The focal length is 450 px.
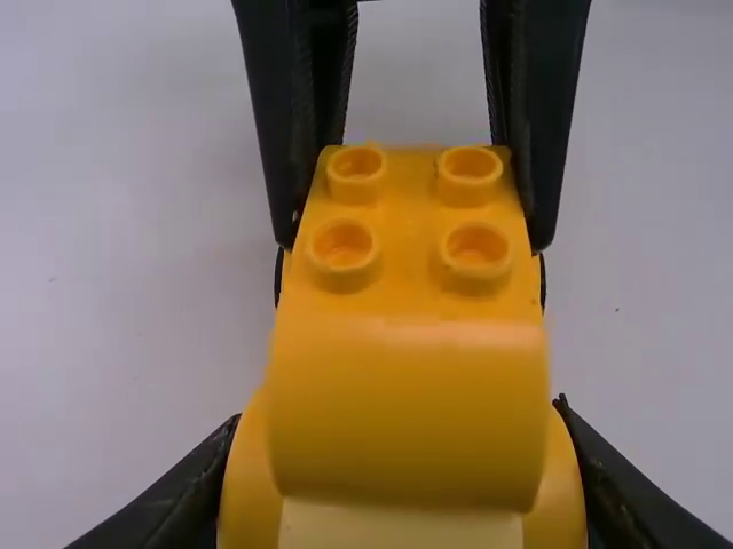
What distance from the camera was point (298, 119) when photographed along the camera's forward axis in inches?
2.69

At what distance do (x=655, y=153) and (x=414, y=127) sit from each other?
3.66 inches

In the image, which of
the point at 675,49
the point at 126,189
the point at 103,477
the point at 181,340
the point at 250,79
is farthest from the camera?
the point at 675,49

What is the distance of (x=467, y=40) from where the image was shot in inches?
8.79

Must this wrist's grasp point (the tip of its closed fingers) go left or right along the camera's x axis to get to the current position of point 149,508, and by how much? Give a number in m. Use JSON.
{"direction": "left", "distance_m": 0.031}

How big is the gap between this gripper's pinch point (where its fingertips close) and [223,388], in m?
0.04

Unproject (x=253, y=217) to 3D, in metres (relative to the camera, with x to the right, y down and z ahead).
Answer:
(-0.040, -0.020, 0.147)

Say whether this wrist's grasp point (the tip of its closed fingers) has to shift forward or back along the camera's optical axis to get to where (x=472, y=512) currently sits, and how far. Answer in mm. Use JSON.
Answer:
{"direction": "back", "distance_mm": 35}

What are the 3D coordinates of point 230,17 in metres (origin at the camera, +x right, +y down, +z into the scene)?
(-0.078, -0.140, 0.237)

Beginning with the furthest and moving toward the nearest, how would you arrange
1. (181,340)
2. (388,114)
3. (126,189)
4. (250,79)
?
(388,114) > (126,189) > (181,340) > (250,79)

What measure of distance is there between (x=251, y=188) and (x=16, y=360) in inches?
3.27

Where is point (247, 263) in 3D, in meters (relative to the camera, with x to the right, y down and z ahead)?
(-0.039, -0.005, 0.135)

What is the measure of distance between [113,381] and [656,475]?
13.1 cm

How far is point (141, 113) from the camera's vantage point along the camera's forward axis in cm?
18.3

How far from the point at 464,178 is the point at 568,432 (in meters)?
0.05

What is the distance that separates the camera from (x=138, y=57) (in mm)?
211

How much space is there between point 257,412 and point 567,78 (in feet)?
0.23

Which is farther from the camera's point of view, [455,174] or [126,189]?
[126,189]

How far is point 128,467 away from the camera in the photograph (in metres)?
0.10

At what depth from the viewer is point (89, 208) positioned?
0.15 meters

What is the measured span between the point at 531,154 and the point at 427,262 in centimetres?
2.3

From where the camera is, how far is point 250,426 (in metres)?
0.07

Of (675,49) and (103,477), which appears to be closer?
(103,477)

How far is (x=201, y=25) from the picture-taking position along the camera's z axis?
23.1 cm

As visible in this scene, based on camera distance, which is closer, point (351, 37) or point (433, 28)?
point (351, 37)

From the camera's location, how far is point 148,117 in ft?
0.59

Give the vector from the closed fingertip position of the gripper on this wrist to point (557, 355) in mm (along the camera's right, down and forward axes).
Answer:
(47, -14, 22)
